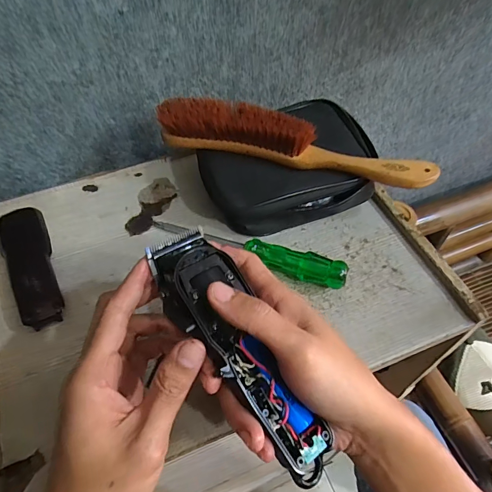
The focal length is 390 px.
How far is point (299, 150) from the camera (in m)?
0.347
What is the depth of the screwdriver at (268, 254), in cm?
36.1
